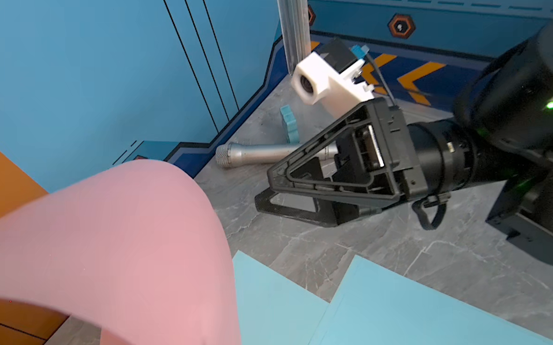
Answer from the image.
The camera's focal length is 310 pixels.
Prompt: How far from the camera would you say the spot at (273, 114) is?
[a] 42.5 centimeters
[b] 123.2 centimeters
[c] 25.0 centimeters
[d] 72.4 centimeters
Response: [d] 72.4 centimeters

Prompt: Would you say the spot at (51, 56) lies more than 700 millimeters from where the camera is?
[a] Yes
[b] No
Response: [b] No

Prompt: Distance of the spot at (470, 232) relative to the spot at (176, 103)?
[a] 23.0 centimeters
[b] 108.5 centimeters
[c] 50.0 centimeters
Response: [c] 50.0 centimeters

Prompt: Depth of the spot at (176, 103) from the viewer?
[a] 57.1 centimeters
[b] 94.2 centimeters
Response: [a] 57.1 centimeters

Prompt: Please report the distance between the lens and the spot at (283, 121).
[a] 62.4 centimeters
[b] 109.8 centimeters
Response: [a] 62.4 centimeters

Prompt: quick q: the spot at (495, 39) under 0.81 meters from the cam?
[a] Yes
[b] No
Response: [a] Yes

